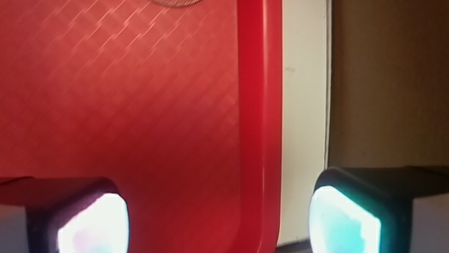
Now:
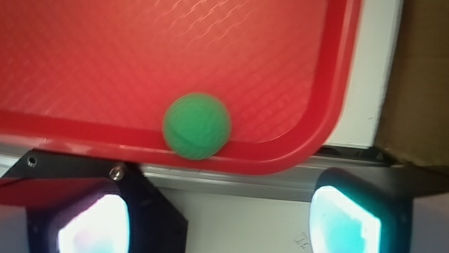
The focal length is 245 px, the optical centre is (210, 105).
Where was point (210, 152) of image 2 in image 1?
out of view
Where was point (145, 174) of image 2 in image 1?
out of view
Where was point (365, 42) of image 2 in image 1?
[295, 127]
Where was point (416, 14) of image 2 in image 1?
[350, 86]
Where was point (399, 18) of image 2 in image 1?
[331, 87]
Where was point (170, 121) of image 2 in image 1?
out of view
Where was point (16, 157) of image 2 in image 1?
out of view
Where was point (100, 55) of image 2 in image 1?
out of view
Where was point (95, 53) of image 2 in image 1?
out of view
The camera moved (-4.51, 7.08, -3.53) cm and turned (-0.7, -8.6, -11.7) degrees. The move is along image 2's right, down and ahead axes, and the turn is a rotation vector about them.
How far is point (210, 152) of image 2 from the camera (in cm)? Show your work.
Same point in image 1: out of view, so can't triangulate
Estimated depth ≈ 14.4 cm
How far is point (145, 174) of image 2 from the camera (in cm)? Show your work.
Same point in image 1: out of view, so can't triangulate
Estimated depth ≈ 16.7 cm
